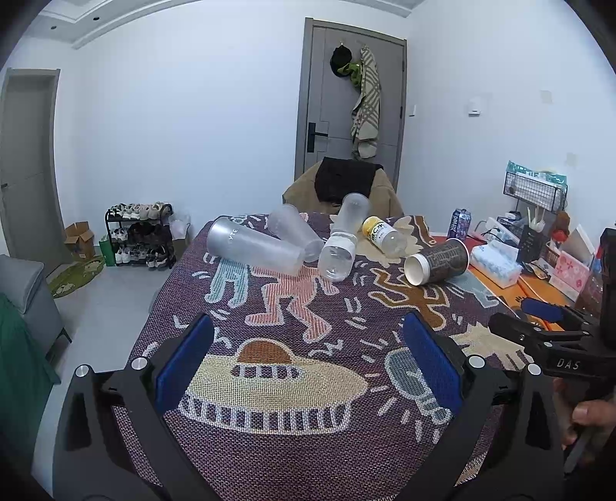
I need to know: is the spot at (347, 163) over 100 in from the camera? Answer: no
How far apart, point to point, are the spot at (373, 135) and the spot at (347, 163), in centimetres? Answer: about 67.5 cm
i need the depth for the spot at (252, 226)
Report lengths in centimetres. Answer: about 61.3 cm
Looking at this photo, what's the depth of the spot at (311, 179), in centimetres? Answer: about 119.1 cm
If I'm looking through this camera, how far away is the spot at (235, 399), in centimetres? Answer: about 21.0 cm
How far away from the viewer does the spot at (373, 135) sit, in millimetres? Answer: about 1600 mm
